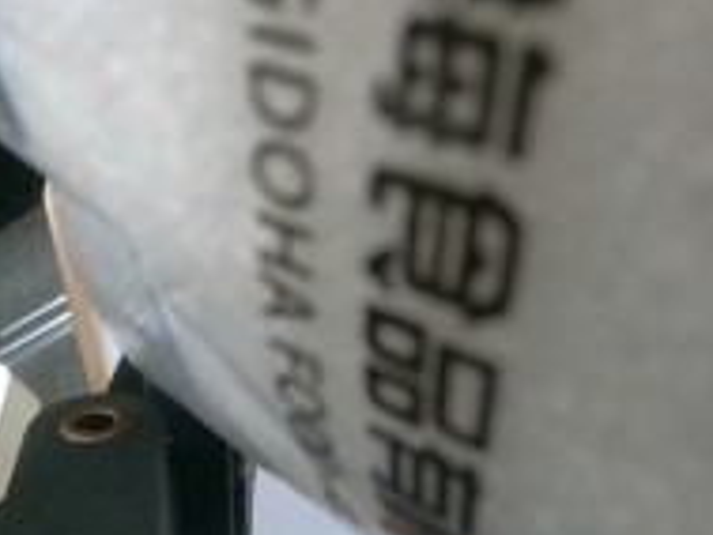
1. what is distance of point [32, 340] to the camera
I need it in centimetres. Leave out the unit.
125
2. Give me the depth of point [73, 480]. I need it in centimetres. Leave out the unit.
8
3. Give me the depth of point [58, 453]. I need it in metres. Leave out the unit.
0.08
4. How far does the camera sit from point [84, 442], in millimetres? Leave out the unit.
87
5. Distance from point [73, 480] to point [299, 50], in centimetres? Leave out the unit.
5
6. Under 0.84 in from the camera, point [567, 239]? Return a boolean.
False
